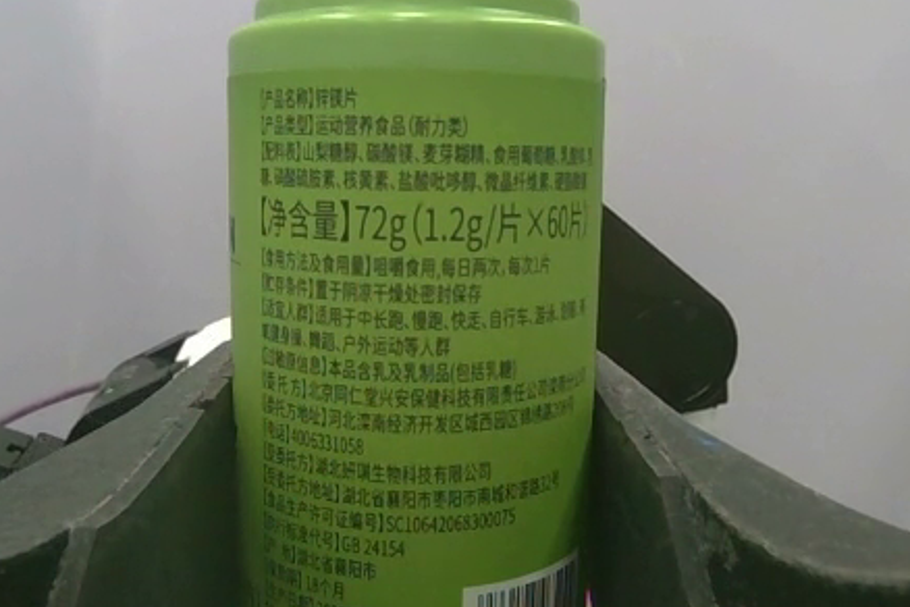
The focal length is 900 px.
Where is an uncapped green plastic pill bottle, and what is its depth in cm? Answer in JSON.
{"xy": [414, 169], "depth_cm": 9.8}
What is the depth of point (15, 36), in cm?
80.1
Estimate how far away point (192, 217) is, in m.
0.805
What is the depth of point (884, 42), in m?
0.691
